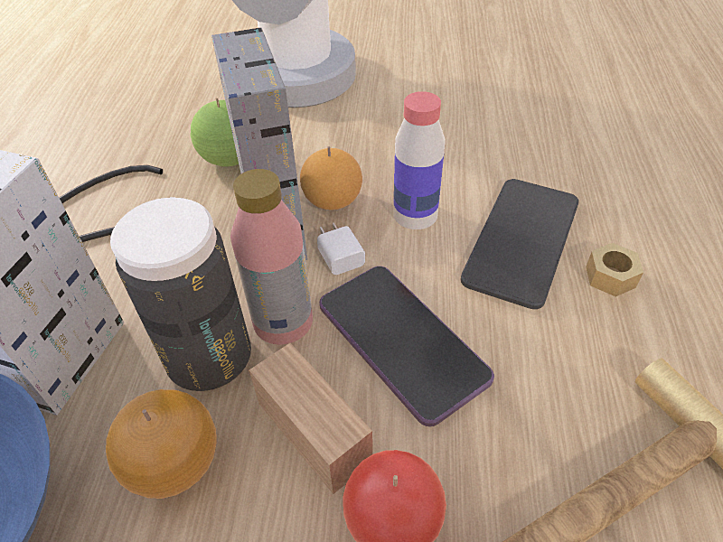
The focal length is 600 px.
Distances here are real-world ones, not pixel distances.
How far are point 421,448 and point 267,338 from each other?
0.491 ft

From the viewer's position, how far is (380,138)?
0.666 metres

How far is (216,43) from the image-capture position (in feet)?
1.503

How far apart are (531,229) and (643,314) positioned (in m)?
0.120

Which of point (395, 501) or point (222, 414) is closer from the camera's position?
point (395, 501)

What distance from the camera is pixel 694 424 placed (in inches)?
16.00

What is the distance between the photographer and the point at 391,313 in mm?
494

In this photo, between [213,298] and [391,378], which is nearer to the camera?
[213,298]

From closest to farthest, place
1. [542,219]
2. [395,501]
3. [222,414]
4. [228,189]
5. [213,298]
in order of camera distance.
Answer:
[395,501]
[213,298]
[222,414]
[542,219]
[228,189]

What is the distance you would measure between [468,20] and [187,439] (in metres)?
0.706

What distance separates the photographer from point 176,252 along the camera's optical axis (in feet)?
1.175

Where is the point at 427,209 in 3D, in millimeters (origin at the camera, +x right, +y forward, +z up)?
(61, 553, 57)

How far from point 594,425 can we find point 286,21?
1.619 ft

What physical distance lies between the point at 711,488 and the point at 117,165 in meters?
0.607

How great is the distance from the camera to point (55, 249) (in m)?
0.407

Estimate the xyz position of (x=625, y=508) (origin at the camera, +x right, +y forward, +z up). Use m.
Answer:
(0.164, 0.374, -0.147)

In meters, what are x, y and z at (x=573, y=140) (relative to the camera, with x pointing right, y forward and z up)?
(0.231, 0.657, 0.142)

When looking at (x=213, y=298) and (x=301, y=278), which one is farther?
(x=301, y=278)

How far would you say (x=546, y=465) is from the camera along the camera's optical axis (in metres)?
0.414

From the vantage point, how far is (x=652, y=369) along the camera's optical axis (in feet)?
1.424

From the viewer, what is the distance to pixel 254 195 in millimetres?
384

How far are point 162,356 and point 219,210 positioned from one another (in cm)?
20.5

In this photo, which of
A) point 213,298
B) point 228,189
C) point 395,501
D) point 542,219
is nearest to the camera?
point 395,501
